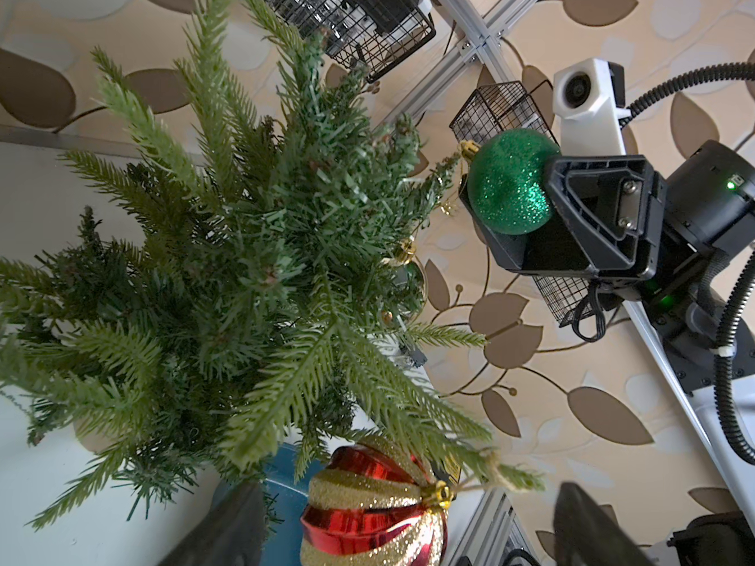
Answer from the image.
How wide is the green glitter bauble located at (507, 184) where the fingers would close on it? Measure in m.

Around 0.045 m

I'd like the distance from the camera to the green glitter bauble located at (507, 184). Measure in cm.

Around 22.6 cm

